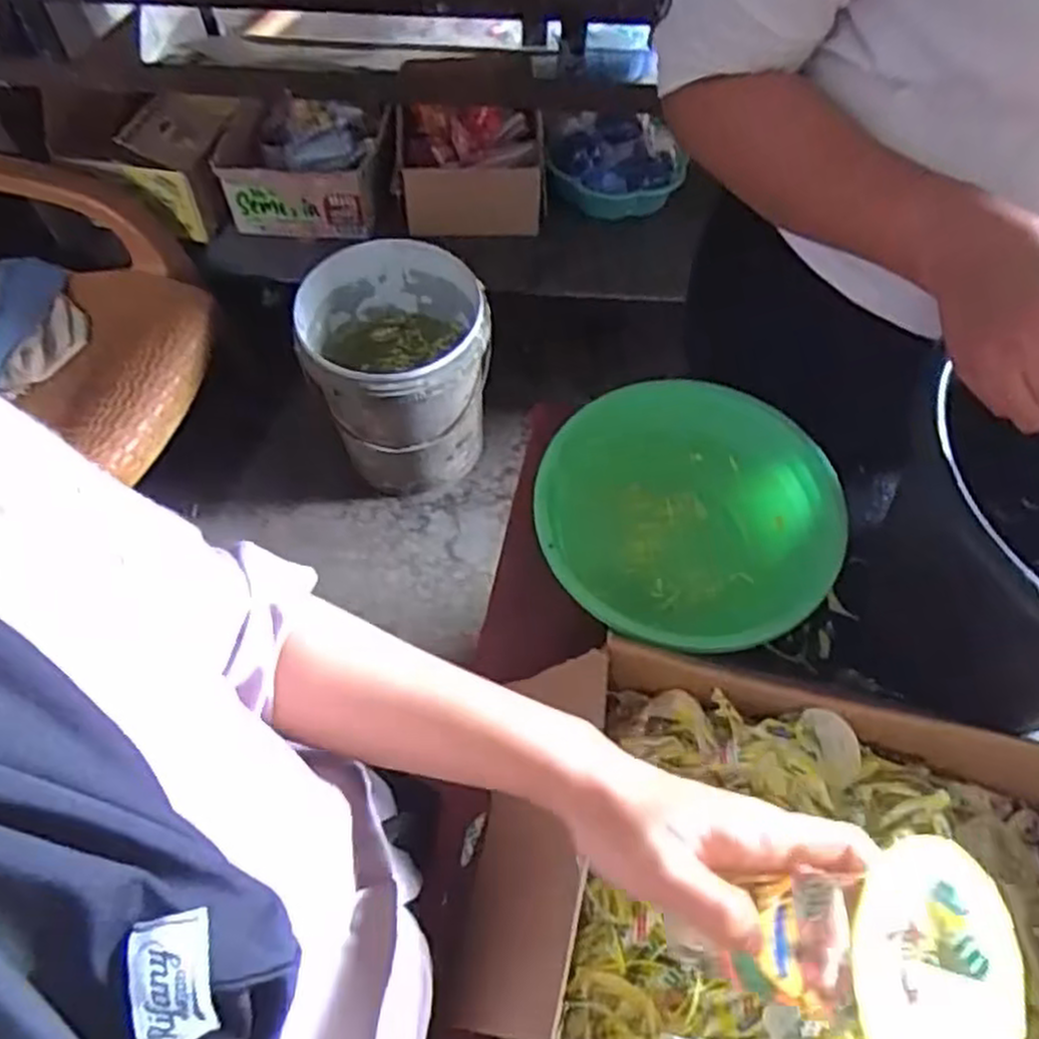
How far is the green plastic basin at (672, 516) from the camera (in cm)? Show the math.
Edge pixels: (533, 516), (849, 516)
True size: about 25.7 cm
Apparent size = 849 - 533 = 316 px
Focal length: about 780 px
Distance from the camera = focal length * true size / apparent size = 780 * 25.7 / 316 = 63.4 cm
